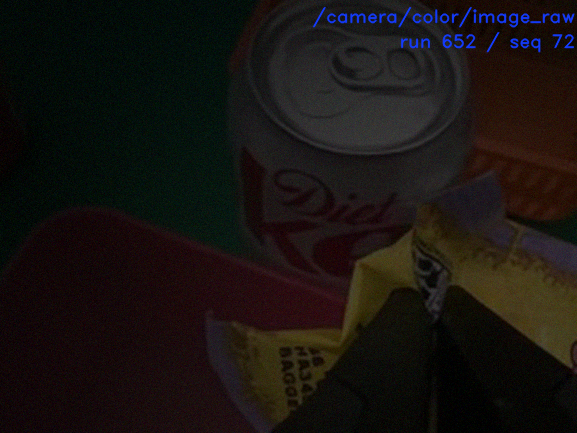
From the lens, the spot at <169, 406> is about 242 millimetres away.
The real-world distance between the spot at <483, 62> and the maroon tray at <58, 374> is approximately 228 millimetres.
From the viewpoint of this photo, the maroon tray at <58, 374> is 234 millimetres away.
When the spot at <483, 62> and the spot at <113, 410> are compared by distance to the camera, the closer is the spot at <113, 410>.
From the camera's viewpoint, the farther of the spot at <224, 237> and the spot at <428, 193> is the spot at <224, 237>.
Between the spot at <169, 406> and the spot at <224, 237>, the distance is 69 millimetres.
